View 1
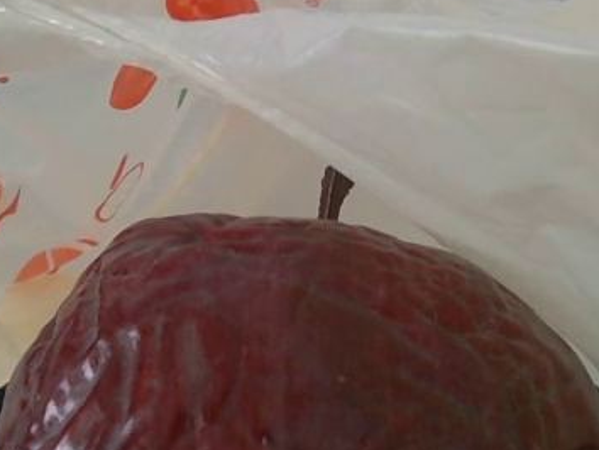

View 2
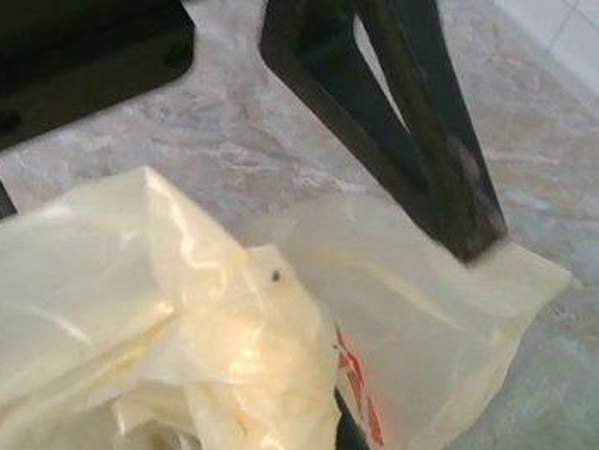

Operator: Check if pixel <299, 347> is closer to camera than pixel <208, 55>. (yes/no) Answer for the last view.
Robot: yes
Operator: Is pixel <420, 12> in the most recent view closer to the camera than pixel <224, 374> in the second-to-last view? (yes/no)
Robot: no
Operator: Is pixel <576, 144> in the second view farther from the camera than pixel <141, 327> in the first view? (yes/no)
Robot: yes
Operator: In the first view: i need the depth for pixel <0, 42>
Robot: 0.128 m
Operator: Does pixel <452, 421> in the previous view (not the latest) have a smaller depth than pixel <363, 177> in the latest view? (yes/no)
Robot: yes
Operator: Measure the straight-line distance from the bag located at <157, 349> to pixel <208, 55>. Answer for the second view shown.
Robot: 0.476 m
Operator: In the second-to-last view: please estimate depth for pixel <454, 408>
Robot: 0.063 m
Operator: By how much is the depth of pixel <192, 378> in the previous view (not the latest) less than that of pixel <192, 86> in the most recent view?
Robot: 0.438 m
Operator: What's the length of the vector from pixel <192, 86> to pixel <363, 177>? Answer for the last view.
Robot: 0.148 m
